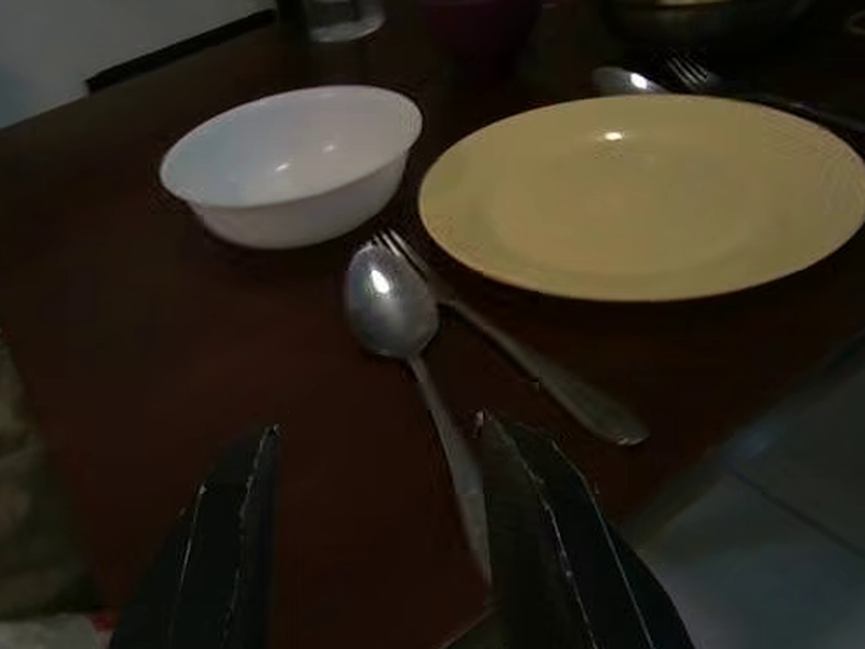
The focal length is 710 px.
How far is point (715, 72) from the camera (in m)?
0.470
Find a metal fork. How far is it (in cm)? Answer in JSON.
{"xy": [600, 414], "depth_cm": 27.2}
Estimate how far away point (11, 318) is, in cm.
41.7
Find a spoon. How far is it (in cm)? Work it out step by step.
Pixel: (612, 79)
Edge pixels: (593, 81), (653, 81)
Apparent size = 653 - 593 = 60 px
Real size ≈ 3.6 cm
Distance = focal length · real size / apparent size = 710 · 3.6 / 60 = 42.6 cm
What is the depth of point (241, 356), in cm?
34.2
